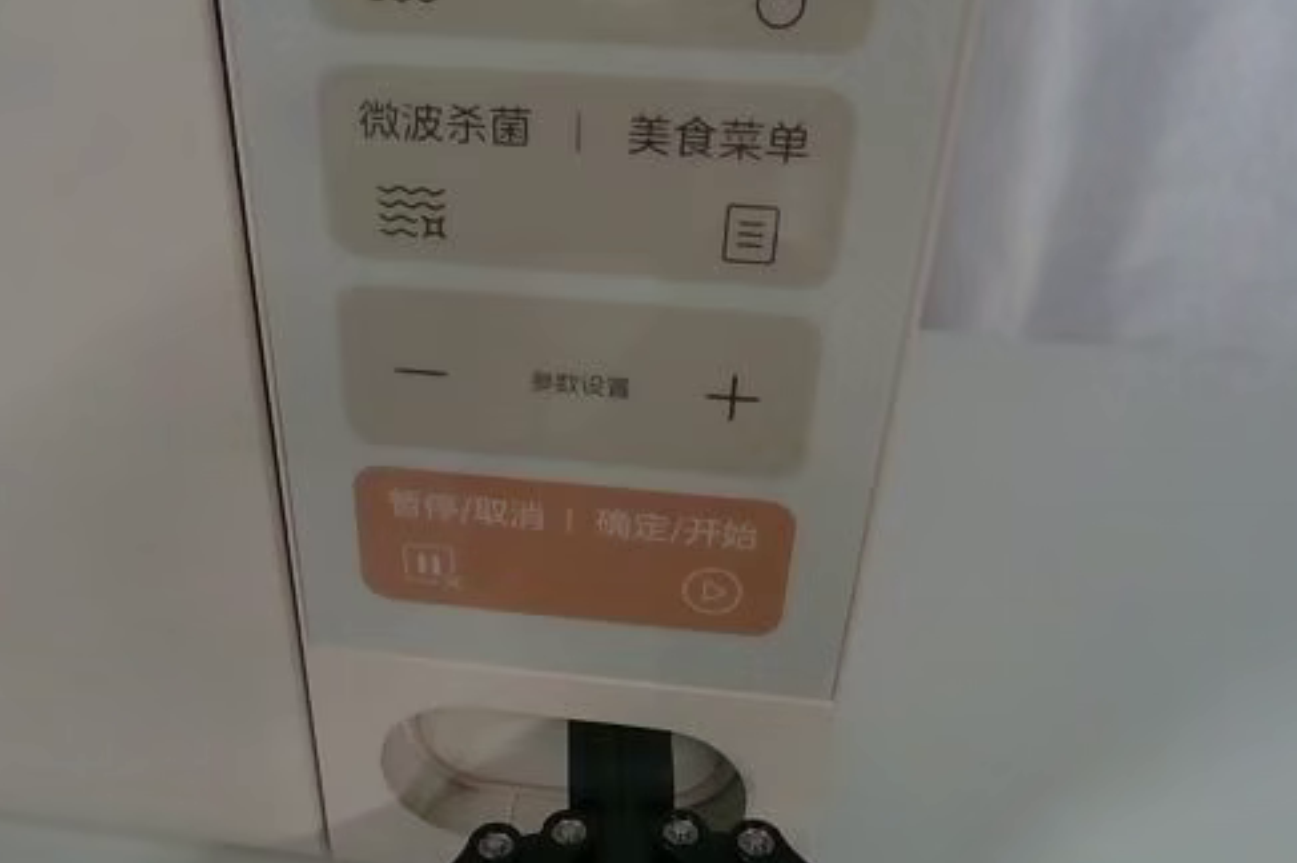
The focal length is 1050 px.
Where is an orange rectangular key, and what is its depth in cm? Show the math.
Location: (571, 547)
Edge pixels: (359, 532), (788, 571)
Size in the image = √((788 - 359)² + (571 - 532)²) = 431 px
Real size ≈ 5.9 cm
Distance = focal length × real size / size in the image = 1050 × 5.9 / 431 = 14.4 cm
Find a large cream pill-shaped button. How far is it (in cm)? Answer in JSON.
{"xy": [475, 757], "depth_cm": 17.1}
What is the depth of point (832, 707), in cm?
15.2
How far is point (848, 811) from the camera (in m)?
0.21
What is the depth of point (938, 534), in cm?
29.3
